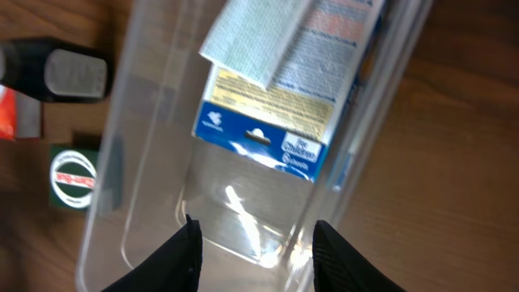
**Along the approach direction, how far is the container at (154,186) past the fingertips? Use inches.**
approximately 5.7 inches

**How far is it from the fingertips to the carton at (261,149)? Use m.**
approximately 0.106 metres

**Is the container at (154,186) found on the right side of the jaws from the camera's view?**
no

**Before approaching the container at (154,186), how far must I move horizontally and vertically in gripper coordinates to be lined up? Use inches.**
left by 4.0 inches / down by 2.9 inches

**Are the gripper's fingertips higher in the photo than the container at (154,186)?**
no

